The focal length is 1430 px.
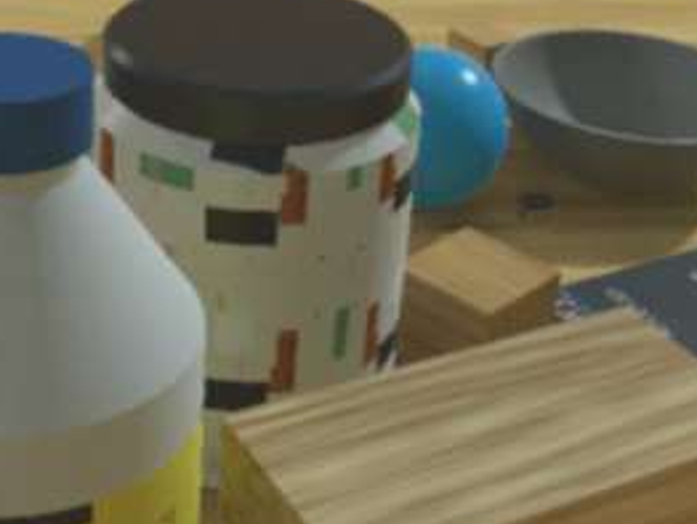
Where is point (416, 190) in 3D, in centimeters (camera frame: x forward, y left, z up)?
(53.4, -2.5, 2.7)

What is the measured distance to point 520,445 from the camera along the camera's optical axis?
301 millimetres

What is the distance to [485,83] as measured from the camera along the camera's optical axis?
533 mm

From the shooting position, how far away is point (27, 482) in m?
0.240

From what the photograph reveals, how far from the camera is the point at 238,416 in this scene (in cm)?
30.2

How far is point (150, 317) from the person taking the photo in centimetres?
25.0

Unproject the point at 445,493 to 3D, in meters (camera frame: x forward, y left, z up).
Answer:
(0.286, -0.019, -0.046)

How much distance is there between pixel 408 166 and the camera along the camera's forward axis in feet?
1.238

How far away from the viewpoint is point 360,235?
369 millimetres

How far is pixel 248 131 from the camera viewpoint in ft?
1.133

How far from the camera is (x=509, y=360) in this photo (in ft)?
1.077
